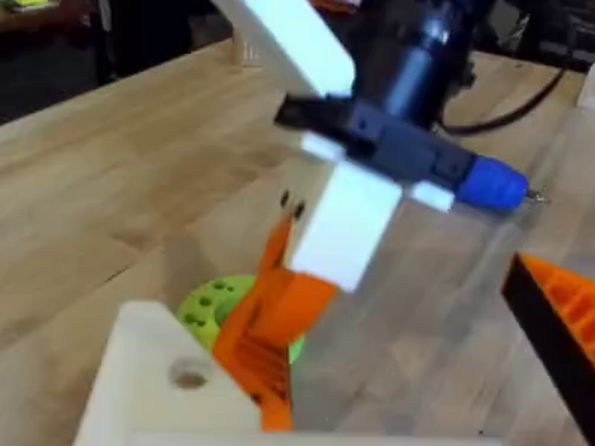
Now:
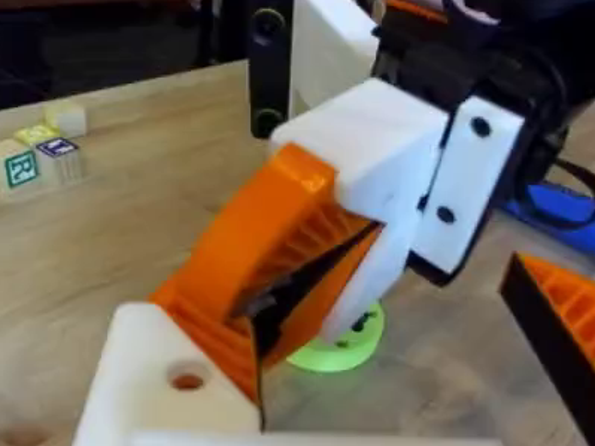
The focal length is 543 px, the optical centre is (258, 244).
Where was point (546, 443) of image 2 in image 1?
[476, 403]
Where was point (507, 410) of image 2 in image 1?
[436, 379]
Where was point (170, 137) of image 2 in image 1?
[66, 169]
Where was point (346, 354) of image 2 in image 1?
hidden
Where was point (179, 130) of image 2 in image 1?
[75, 160]
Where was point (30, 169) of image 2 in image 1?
out of view
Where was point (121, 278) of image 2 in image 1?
[33, 328]
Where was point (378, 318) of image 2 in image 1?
hidden
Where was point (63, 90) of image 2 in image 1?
out of view
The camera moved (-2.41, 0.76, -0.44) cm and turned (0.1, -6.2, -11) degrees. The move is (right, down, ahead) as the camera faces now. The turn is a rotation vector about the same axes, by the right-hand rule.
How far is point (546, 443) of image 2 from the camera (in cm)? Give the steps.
In image 1: (476, 403)
Lens distortion: small
Corrected for the turn = (476, 403) rotated by (-0.1, 6.2, 11) degrees = (510, 458)
Disparity in x = 510 - 546 = -36 px
Pixels from centre = 510 - 258 = 252 px
Depth = (focal length * move right - pixels from centre * move ahead) / disparity = (543 * (-2.41) - 252 * (-0.44)) / (-36) = (-1308.63 - (-110.88)) / (-36) = -1197.75 / (-36) = 33.3 cm
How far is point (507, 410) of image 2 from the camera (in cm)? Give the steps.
In image 1: (436, 379)
Lens distortion: small
Corrected for the turn = (436, 379) rotated by (-0.1, 6.2, 11) degrees = (473, 424)
Disparity in x = 473 - 507 = -34 px
Pixels from centre = 473 - 258 = 215 px
Depth = (focal length * move right - pixels from centre * move ahead) / disparity = (543 * (-2.41) - 215 * (-0.44)) / (-34) = (-1308.63 - (-94.6)) / (-34) = -1214.03 / (-34) = 35.7 cm
